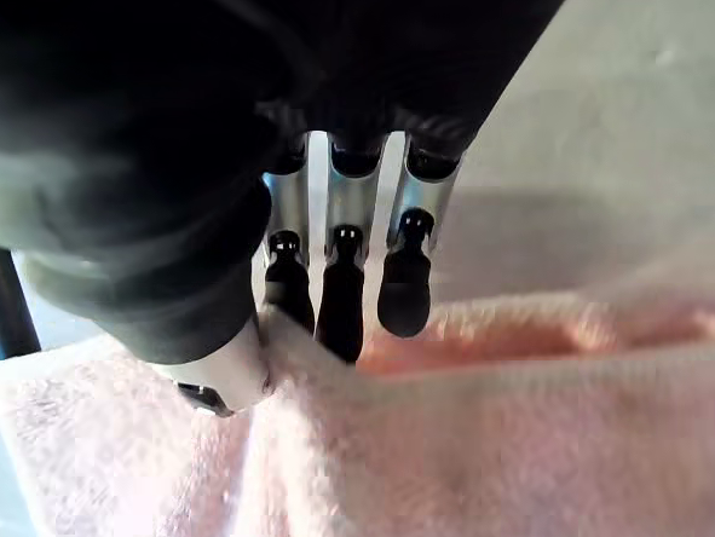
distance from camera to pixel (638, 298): 0.165 m.
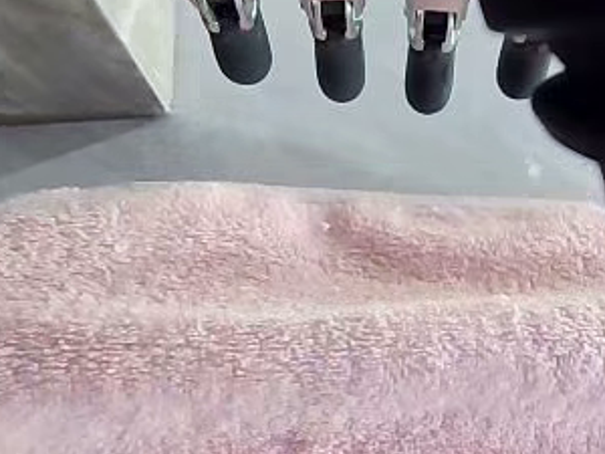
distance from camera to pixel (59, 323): 0.241 m.
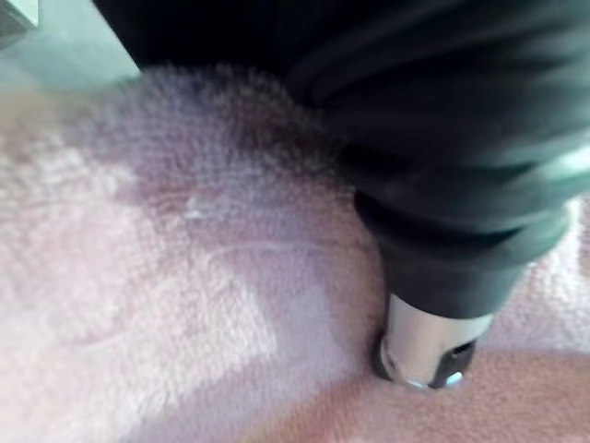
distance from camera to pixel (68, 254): 0.081 m.
